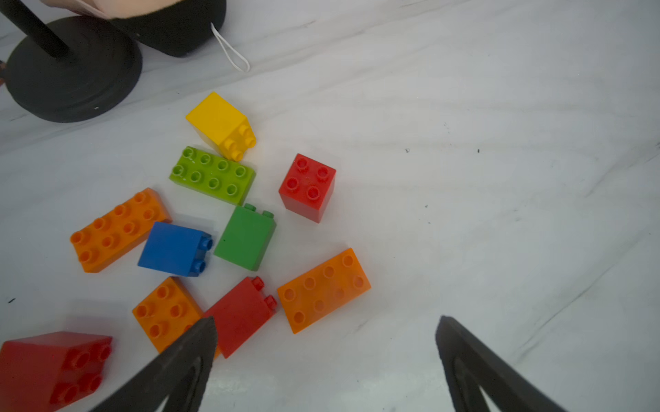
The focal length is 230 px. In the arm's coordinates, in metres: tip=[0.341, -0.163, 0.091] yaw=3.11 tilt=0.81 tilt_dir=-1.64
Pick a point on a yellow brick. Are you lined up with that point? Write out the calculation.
Yellow brick: pixel (221, 124)
Going straight down, the gripper lands at: (322, 314)
Gap right in the picture ~ -0.080 m
Gap up in the picture ~ 0.130 m
Picture right, in the arm's axes = (cos(yaw), sin(yaw)) = (cos(3.11), sin(3.11)) = (-1.000, 0.032)
Picture up, in the arm's axes = (-sin(yaw), cos(yaw)) = (-0.032, -1.000)
Move = gap right * picture right + gap up * picture up = -0.080 * (-1.000, 0.032) + 0.130 * (-0.032, -1.000) = (0.076, -0.133) m
Target = tip + move = (0.341, -0.163) + (0.076, -0.133) = (0.417, -0.296) m
Length of the move = sqrt(0.076**2 + (-0.133)**2) = 0.153 m
Lined up (within 0.02 m)? 0.153 >= 0.02, so no
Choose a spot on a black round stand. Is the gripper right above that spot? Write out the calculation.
Black round stand: pixel (72, 68)
Going straight down, the gripper lands at: (322, 314)
Gap right in the picture ~ -0.229 m
Gap up in the picture ~ 0.193 m
Picture right, in the arm's axes = (cos(yaw), sin(yaw)) = (cos(3.11), sin(3.11)) = (-1.000, 0.032)
Picture up, in the arm's axes = (-sin(yaw), cos(yaw)) = (-0.032, -1.000)
Move = gap right * picture right + gap up * picture up = -0.229 * (-1.000, 0.032) + 0.193 * (-0.032, -1.000) = (0.223, -0.200) m
Target = tip + move = (0.341, -0.163) + (0.223, -0.200) = (0.564, -0.363) m
Length of the move = sqrt(0.223**2 + (-0.200)**2) = 0.300 m
Lined up (within 0.02 m)? 0.300 >= 0.02, so no
